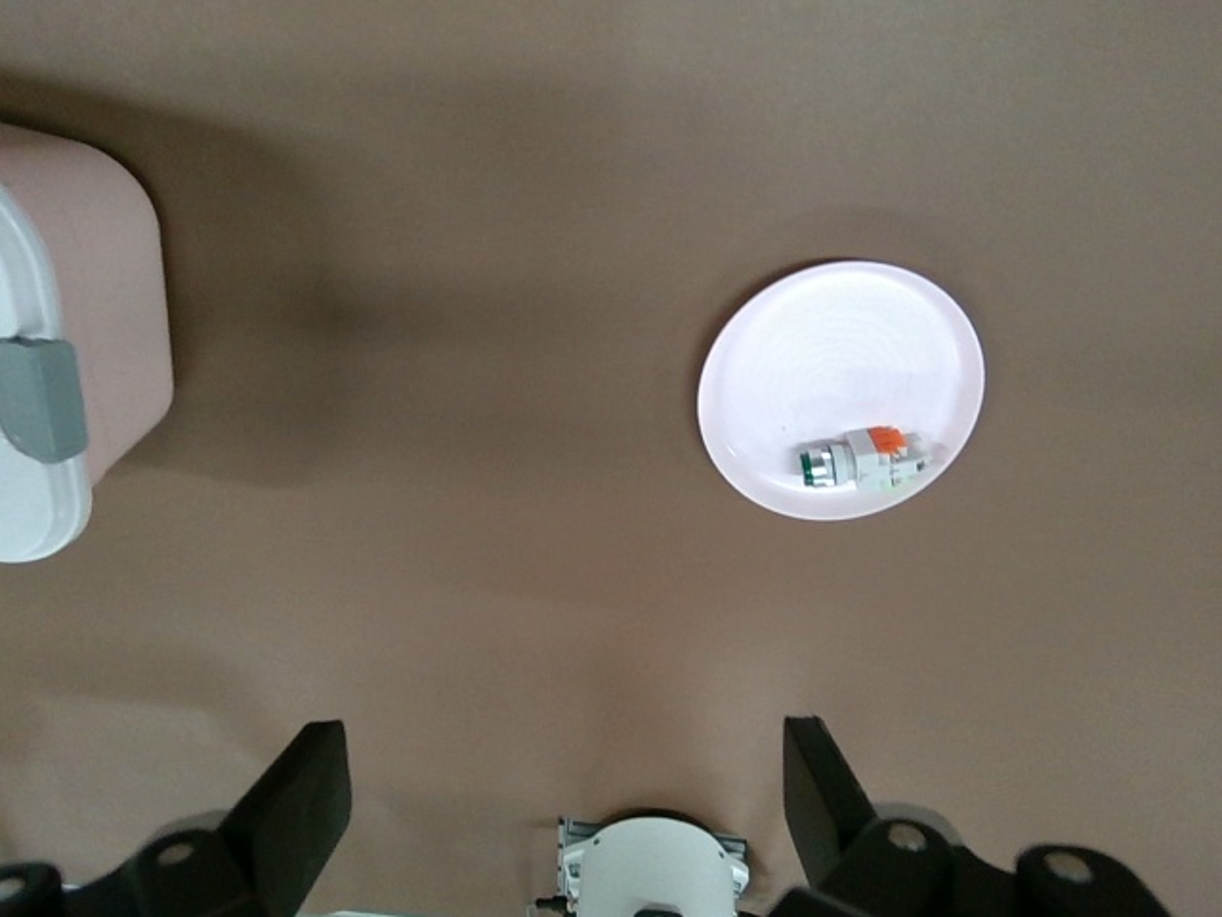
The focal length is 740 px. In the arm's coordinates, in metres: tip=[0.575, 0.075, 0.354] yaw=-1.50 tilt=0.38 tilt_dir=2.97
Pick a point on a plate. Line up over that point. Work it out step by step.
Plate: pixel (850, 344)
Spot straight below the gripper: (644, 295)
Offset right in the picture ≈ 0.135 m
Offset up in the picture ≈ -0.031 m
Picture right, in the arm's axes = (cos(yaw), sin(yaw)) = (cos(-1.50), sin(-1.50)) = (0.071, -0.997)
Picture up, in the arm's axes = (-sin(yaw), cos(yaw)) = (0.997, 0.071)
Move = offset right * picture right + offset up * picture up = 0.135 * (0.071, -0.997) + (-0.031) * (0.997, 0.071) = (-0.021, -0.137) m
Target = tip + move = (0.575, 0.075) + (-0.021, -0.137) = (0.554, -0.062) m
Length of the move = sqrt((-0.021)^2 + (-0.137)^2) = 0.139 m
Lined up to begin with (within 0.02 m)? 0.139 >= 0.02, so no
